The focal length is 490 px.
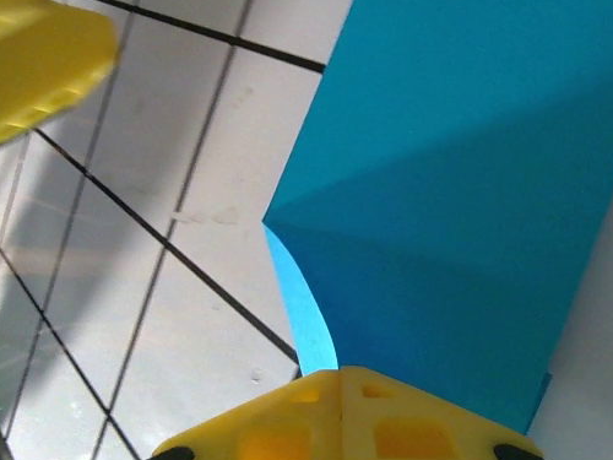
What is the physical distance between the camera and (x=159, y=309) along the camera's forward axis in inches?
9.34

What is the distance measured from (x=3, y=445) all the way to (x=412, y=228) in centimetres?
35.3

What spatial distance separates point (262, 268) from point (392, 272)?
6.9 cm

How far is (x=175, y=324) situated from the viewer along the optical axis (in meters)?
0.228

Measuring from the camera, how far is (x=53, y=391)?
0.997 feet

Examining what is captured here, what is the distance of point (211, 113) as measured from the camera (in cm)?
22.2

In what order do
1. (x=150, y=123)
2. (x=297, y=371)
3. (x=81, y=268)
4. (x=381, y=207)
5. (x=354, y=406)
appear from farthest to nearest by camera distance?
1. (x=81, y=268)
2. (x=150, y=123)
3. (x=297, y=371)
4. (x=381, y=207)
5. (x=354, y=406)

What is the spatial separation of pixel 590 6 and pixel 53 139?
324mm

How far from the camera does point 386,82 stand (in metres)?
0.154

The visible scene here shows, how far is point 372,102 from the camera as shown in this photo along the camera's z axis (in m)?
0.156

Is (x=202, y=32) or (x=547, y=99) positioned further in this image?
(x=202, y=32)

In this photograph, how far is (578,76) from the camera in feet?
0.395

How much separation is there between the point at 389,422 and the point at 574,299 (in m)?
0.075

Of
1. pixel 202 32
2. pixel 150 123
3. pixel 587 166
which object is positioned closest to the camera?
pixel 587 166

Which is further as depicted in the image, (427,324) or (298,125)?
(298,125)

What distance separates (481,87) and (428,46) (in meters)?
0.024

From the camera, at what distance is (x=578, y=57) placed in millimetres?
121

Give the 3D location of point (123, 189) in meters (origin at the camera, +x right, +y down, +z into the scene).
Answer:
(-0.100, -0.022, 0.268)

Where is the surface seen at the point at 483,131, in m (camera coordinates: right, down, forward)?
(0.050, -0.027, 0.132)

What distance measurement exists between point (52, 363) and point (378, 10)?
0.281 meters

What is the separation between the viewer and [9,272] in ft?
1.196

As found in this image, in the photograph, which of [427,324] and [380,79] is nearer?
[427,324]

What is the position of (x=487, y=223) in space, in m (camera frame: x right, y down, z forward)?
(0.049, -0.002, 0.128)
